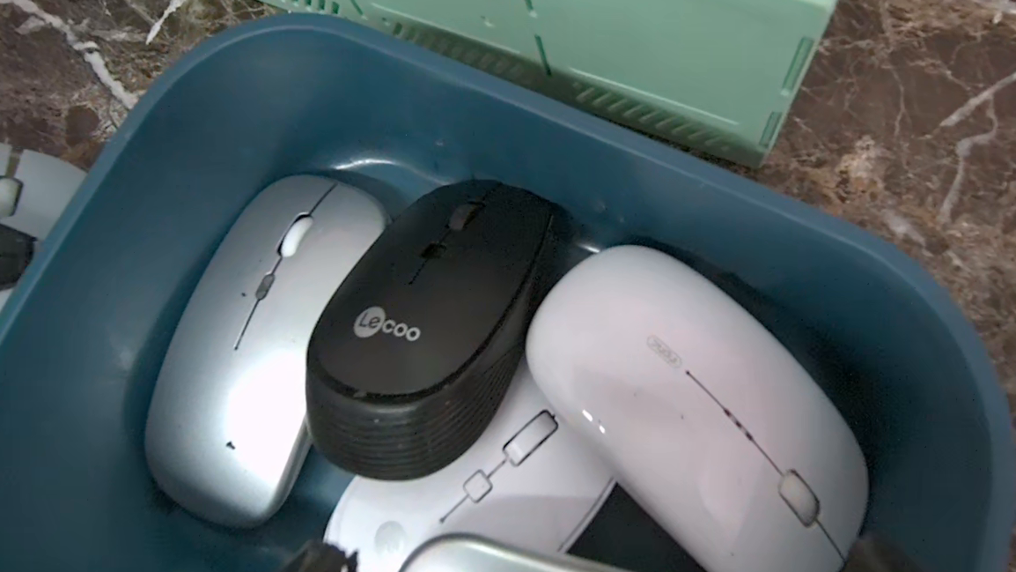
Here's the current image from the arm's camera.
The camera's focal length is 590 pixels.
What is the maximum extent of the black mouse at column 415, row 345? -> 9.4 centimetres
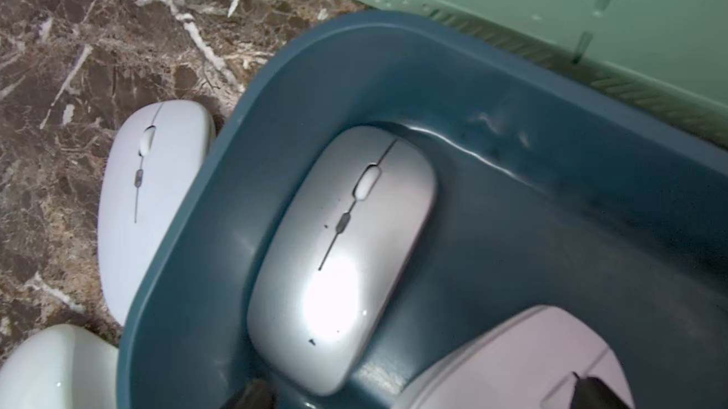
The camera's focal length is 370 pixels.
What is the maximum extent of the grey mouse at column 356, row 215? -> 10.6 centimetres
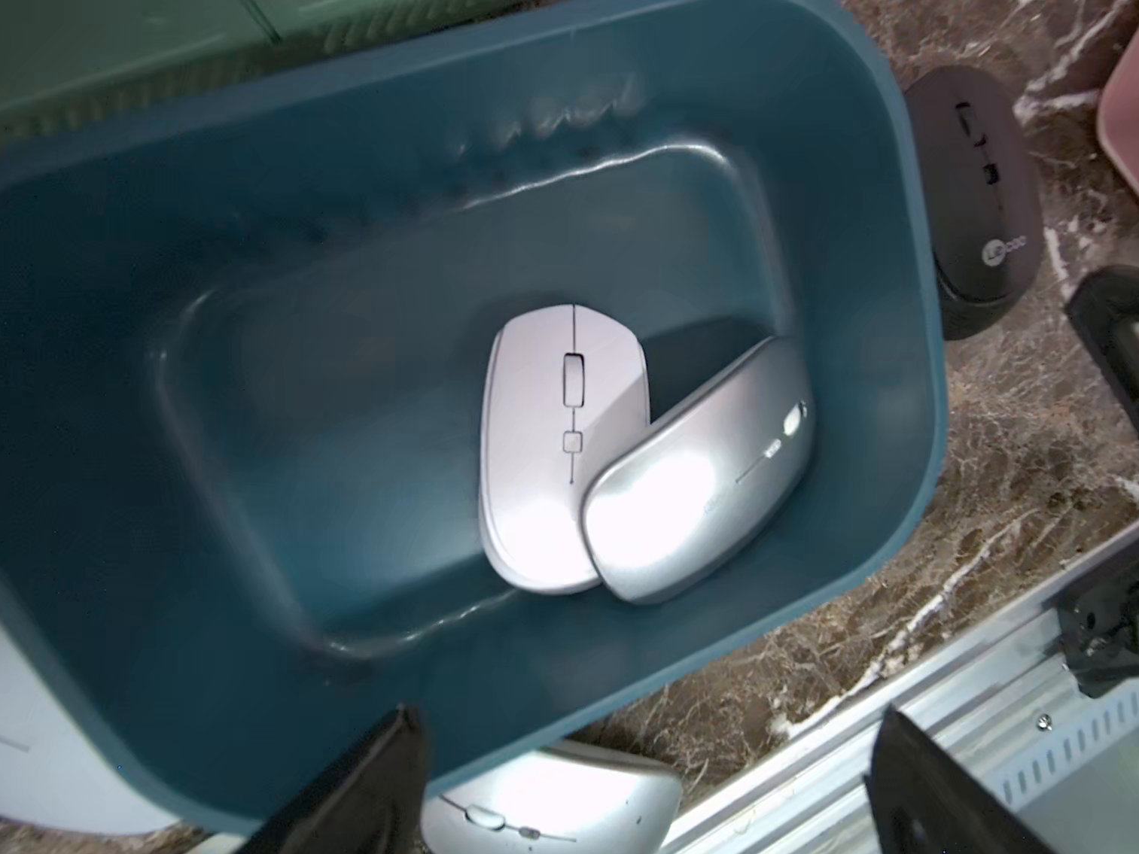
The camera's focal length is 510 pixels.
What is the maximum extent of the silver-grey mouse at column 683, row 499? -> 10.0 centimetres
